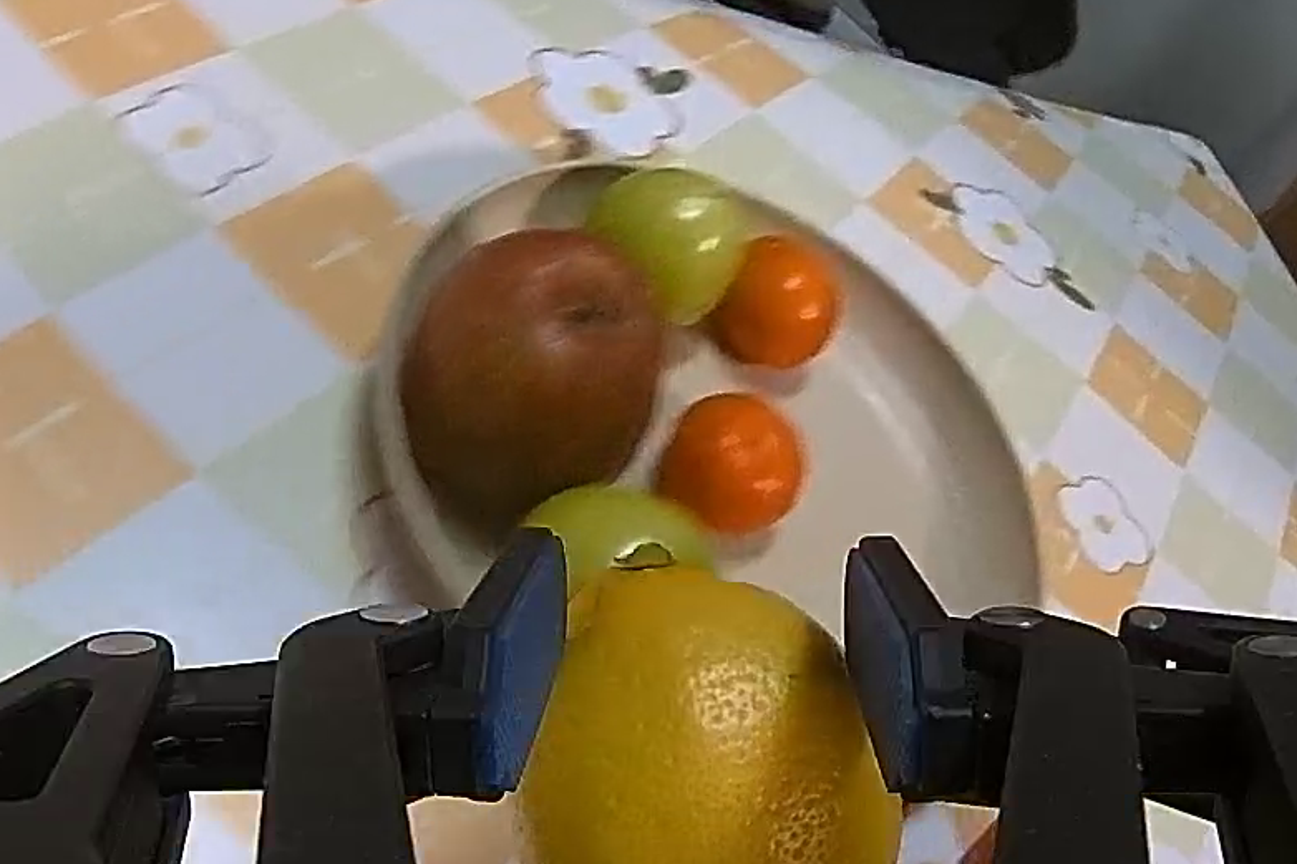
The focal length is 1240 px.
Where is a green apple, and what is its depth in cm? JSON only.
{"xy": [685, 231], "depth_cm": 33.4}
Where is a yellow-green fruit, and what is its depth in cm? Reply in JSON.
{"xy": [704, 762], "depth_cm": 13.9}
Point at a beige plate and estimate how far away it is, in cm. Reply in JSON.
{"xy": [914, 463], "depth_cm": 37.3}
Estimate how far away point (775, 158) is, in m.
0.460
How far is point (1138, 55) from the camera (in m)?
1.490
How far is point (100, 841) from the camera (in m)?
0.066
